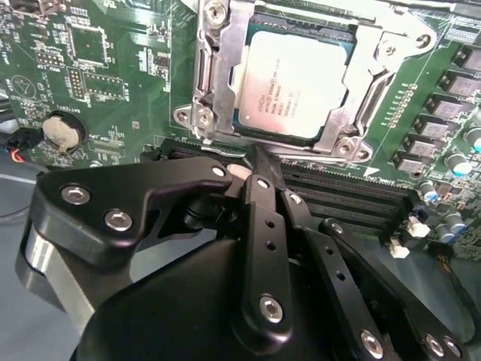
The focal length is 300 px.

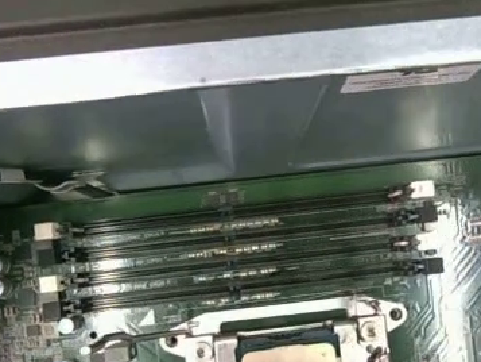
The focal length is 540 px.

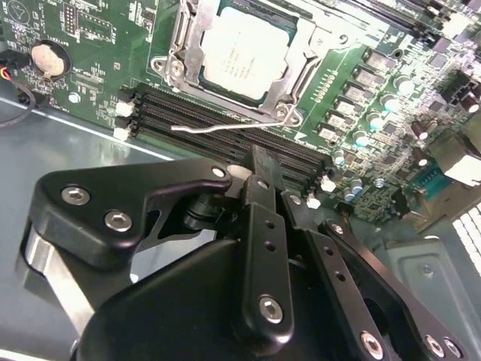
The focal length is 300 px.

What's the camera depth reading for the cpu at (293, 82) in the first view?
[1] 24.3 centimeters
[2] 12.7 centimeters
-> [2]
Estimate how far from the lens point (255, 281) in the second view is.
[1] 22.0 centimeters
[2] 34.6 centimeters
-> [1]
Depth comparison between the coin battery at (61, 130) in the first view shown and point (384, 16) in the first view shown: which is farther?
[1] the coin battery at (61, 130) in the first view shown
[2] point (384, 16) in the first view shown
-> [1]
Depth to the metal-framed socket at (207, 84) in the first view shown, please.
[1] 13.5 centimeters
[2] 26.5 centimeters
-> [1]
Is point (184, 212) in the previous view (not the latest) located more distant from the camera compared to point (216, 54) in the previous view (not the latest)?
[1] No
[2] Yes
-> [2]
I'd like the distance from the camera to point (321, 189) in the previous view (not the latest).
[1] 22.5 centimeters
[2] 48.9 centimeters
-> [1]
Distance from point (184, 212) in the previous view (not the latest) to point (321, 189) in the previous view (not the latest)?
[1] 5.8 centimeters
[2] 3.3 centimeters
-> [1]
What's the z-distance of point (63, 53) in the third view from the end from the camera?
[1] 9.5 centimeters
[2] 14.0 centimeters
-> [2]
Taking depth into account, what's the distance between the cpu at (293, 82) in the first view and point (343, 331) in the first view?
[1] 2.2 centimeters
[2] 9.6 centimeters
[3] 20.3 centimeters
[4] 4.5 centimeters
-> [2]
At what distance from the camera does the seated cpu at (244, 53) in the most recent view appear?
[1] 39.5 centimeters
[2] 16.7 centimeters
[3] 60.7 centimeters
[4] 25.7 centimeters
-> [2]
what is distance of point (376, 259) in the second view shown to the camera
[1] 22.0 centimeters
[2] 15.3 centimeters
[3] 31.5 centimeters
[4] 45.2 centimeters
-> [1]
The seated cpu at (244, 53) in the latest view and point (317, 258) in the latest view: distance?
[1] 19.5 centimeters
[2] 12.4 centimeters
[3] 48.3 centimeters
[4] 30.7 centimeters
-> [2]
